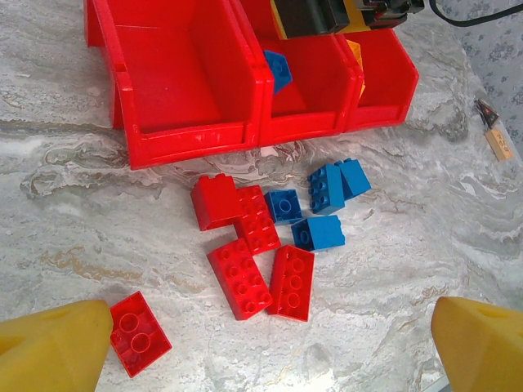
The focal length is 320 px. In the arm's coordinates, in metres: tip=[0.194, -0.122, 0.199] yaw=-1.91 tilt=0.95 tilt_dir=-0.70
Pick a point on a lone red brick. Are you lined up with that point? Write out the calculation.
Lone red brick: pixel (139, 332)
Spot straight below the gripper: (162, 329)
Offset right in the picture ≈ -0.020 m
Offset up in the picture ≈ -0.004 m
Picture right, in the arm's axes = (cos(yaw), sin(yaw)) = (cos(-1.91), sin(-1.91)) = (-0.333, -0.943)
Picture up, in the arm's axes = (-sin(yaw), cos(yaw)) = (0.943, -0.333)
Move = offset right * picture right + offset up * picture up = -0.020 * (-0.333, -0.943) + (-0.004) * (0.943, -0.333) = (0.003, 0.020) m
Goal = tip + move = (0.194, -0.122) + (0.003, 0.020) = (0.197, -0.102) m
Distance to move = sqrt(0.003^2 + 0.020^2) = 0.02022 m
Lined up (within 0.02 m)? 0.02022 >= 0.02, so no
